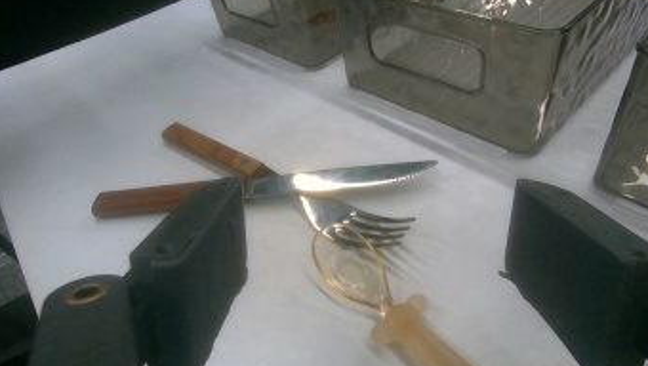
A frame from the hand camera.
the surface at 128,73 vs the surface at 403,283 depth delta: 21.0 cm.
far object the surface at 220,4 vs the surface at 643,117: The surface at 220,4.
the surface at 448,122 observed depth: 25.9 cm.
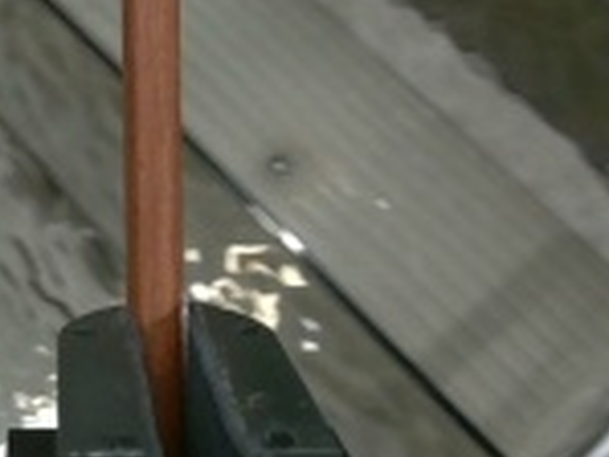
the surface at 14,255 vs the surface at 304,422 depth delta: 16.0 cm.
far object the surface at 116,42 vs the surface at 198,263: The surface at 116,42.
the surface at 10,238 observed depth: 23.8 cm.
